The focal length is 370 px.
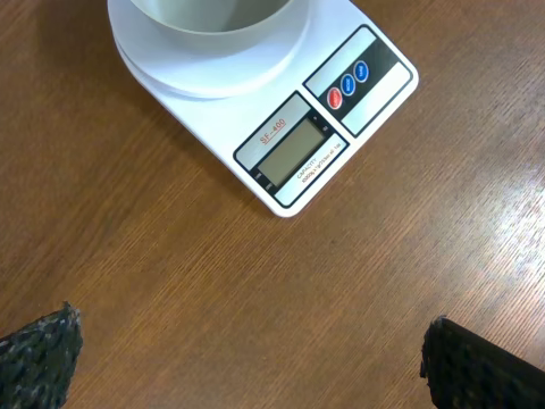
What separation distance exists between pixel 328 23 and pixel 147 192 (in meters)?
0.18

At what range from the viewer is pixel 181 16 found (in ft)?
0.81

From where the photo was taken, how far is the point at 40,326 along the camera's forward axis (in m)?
0.08

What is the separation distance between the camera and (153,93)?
10.26 inches

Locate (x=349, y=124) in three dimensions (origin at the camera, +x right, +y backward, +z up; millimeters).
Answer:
(56, -272, 58)

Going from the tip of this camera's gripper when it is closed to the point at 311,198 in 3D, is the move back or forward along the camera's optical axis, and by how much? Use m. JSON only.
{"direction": "forward", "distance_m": 0.172}

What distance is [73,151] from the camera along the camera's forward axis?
27.5 cm

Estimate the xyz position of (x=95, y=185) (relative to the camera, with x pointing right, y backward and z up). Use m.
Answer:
(-0.133, -0.273, 0.014)

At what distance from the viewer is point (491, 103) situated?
0.977ft

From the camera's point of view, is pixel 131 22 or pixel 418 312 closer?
pixel 131 22

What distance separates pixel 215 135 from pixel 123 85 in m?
0.09

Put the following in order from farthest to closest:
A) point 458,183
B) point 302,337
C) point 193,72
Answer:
1. point 458,183
2. point 302,337
3. point 193,72

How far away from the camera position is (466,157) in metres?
0.29

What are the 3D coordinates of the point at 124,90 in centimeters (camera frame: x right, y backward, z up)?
(-11.6, -28.3, 8.9)

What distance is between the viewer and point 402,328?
273mm

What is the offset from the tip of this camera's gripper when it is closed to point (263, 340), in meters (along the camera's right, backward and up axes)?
(-0.002, -0.171, -0.064)

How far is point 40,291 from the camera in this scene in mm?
261

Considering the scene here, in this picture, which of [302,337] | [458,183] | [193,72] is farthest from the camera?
[458,183]

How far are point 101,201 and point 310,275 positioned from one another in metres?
0.17

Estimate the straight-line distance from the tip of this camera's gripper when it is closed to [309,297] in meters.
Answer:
0.18

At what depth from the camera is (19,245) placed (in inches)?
10.40

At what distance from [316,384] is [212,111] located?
208 mm

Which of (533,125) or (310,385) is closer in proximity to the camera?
(310,385)

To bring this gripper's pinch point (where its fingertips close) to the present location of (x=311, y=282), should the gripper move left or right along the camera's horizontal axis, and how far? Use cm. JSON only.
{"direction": "right", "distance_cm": 3.3}

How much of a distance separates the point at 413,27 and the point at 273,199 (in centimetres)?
18.5

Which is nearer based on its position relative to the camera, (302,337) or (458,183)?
(302,337)

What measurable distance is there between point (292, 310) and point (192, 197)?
0.11 meters
